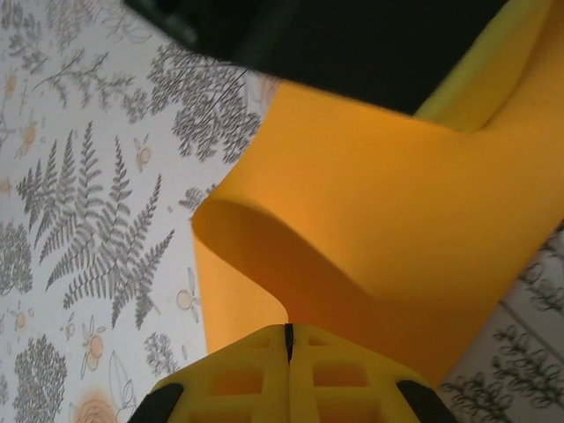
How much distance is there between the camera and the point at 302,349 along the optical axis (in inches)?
2.97

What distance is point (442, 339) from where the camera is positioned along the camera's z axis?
9.5 centimetres

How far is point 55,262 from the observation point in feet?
0.658

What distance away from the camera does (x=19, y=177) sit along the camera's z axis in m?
0.235

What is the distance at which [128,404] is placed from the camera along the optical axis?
15.8cm

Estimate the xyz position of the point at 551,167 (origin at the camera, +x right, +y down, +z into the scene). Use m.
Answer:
(0.068, -0.011, 0.087)

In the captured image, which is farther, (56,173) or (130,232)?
(56,173)

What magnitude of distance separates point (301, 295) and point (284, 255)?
0.016 meters

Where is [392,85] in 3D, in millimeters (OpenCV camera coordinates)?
(20, -23, 62)

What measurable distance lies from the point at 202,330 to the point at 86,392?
0.287 feet

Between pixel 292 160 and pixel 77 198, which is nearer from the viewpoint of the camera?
pixel 292 160

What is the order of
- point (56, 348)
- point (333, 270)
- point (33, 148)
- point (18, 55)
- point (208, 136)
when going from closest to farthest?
point (333, 270), point (208, 136), point (56, 348), point (33, 148), point (18, 55)

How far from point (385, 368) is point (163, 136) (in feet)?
0.462

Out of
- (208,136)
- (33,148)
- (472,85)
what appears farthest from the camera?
(33,148)

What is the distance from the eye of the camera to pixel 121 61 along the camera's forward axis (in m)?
0.188

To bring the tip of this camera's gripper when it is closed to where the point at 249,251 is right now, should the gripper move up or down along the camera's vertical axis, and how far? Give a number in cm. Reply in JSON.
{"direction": "up", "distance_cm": 2.1}

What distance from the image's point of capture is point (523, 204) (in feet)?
0.292

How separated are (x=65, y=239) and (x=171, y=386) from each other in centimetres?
17.4

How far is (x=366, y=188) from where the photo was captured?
0.362ft

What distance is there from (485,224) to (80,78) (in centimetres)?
22.9

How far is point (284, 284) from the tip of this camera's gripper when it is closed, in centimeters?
2.6

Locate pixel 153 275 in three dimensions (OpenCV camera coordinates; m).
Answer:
(-0.060, 0.029, 0.157)

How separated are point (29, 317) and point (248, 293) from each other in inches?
7.13

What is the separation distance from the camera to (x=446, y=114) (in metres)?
0.069

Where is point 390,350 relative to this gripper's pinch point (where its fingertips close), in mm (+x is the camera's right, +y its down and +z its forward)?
(30, 6, 9)

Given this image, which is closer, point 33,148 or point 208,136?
point 208,136

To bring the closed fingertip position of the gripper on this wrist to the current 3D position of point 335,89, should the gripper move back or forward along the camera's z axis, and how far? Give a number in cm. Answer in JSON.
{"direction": "back", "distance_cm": 3.2}
